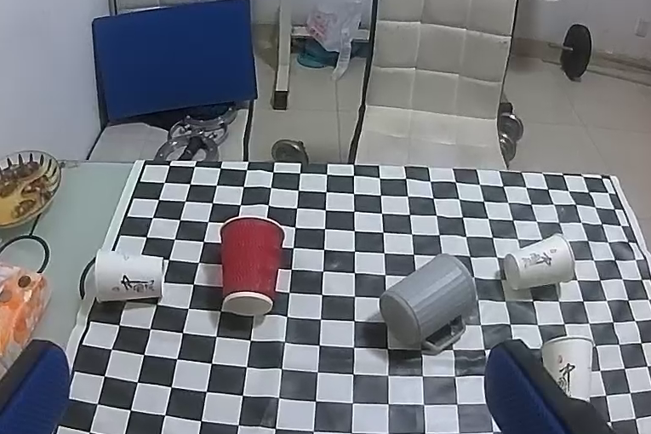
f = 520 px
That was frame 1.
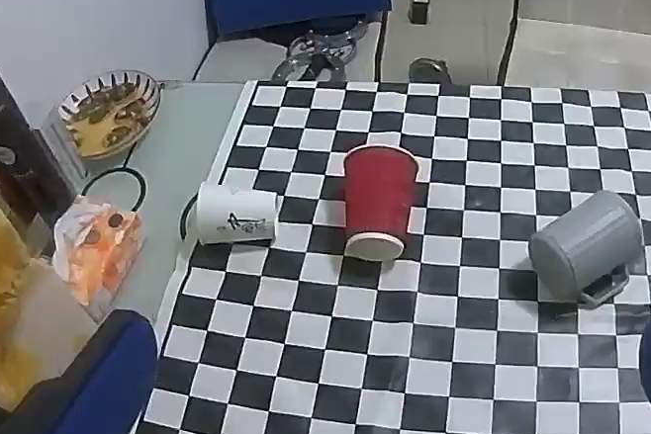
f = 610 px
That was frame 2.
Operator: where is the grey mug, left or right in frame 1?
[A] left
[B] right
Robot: B
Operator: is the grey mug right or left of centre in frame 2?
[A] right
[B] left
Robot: A
